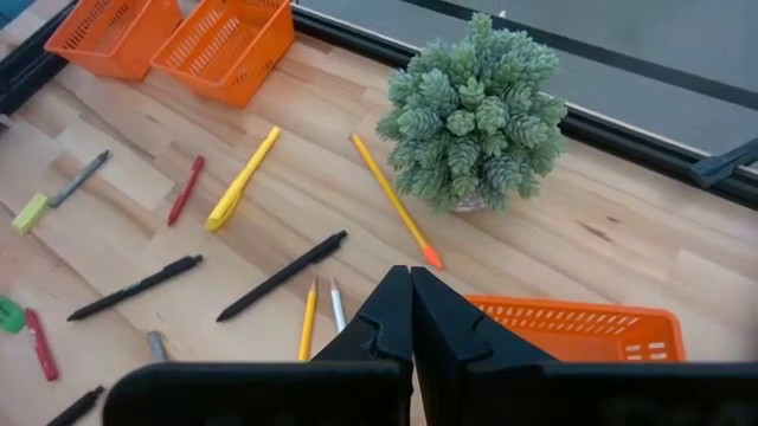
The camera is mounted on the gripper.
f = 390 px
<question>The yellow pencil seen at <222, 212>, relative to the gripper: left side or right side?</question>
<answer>left</answer>
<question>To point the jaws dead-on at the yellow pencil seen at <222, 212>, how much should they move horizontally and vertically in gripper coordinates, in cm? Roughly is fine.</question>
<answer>17 left, 8 down</answer>
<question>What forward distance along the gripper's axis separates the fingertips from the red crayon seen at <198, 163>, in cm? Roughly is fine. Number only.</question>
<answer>33</answer>
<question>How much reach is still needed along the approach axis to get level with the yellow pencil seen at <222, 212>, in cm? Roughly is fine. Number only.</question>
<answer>28</answer>
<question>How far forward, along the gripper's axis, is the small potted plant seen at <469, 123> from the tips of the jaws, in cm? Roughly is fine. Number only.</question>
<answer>16</answer>
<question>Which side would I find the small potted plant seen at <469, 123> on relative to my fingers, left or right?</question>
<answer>right</answer>
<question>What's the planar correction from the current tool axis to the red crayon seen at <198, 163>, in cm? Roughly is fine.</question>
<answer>21 left, 4 down</answer>
